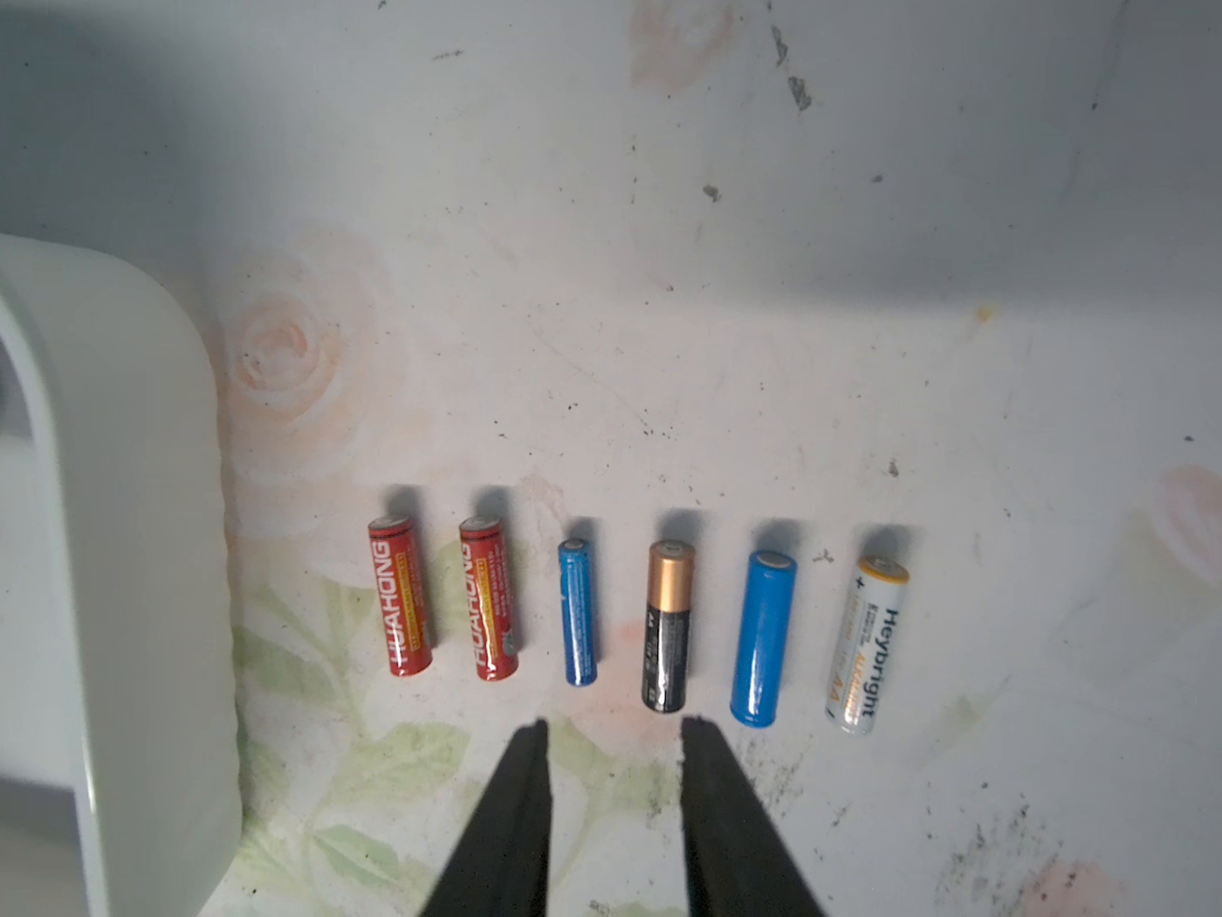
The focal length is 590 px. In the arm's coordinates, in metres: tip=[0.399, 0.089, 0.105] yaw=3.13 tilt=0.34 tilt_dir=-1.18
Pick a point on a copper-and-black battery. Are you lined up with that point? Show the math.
Copper-and-black battery: at (671, 555)
Going straight down, the gripper lands at: (638, 530)
Offset right in the picture ~ 0.011 m
Offset up in the picture ~ -0.003 m
Picture right, in the arm's axes = (cos(yaw), sin(yaw)) = (cos(3.13), sin(3.13)) = (-1.000, 0.012)
Picture up, in the arm's axes = (-sin(yaw), cos(yaw)) = (-0.012, -1.000)
Move = offset right * picture right + offset up * picture up = 0.011 * (-1.000, 0.012) + (-0.003) * (-0.012, -1.000) = (-0.011, 0.003) m
New position = tip + move = (0.399, 0.089) + (-0.011, 0.003) = (0.388, 0.092) m
Distance to move = sqrt((-0.011)**2 + 0.003**2) = 0.011 m
Lined up (within 0.02 m)? 0.011 < 0.02, so yes
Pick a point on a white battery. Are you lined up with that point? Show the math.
White battery: at (881, 580)
Going straight down, the gripper lands at: (638, 530)
Offset right in the picture ~ 0.070 m
Offset up in the picture ~ -0.006 m
Picture right, in the arm's axes = (cos(yaw), sin(yaw)) = (cos(3.13), sin(3.13)) = (-1.000, 0.012)
Picture up, in the arm's axes = (-sin(yaw), cos(yaw)) = (-0.012, -1.000)
Move = offset right * picture right + offset up * picture up = 0.070 * (-1.000, 0.012) + (-0.006) * (-0.012, -1.000) = (-0.070, 0.007) m
New position = tip + move = (0.399, 0.089) + (-0.070, 0.007) = (0.329, 0.096) m
Distance to move = sqrt((-0.070)**2 + 0.007**2) = 0.070 m
Lined up (within 0.02 m)? 0.070 >= 0.02, so no
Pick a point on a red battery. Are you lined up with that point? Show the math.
Red battery: at (479, 533)
Going straight down, the gripper lands at: (638, 530)
Offset right in the picture ~ -0.047 m
Offset up in the picture ~ 0.000 m
Picture right, in the arm's axes = (cos(yaw), sin(yaw)) = (cos(3.13), sin(3.13)) = (-1.000, 0.012)
Picture up, in the arm's axes = (-sin(yaw), cos(yaw)) = (-0.012, -1.000)
Move = offset right * picture right + offset up * picture up = -0.047 * (-1.000, 0.012) + 0.000 * (-0.012, -1.000) = (0.047, -0.001) m
New position = tip + move = (0.399, 0.089) + (0.047, -0.001) = (0.446, 0.088) m
Distance to move = sqrt(0.047**2 + (-0.001)**2) = 0.047 m
Lined up (within 0.02 m)? 0.047 >= 0.02, so no
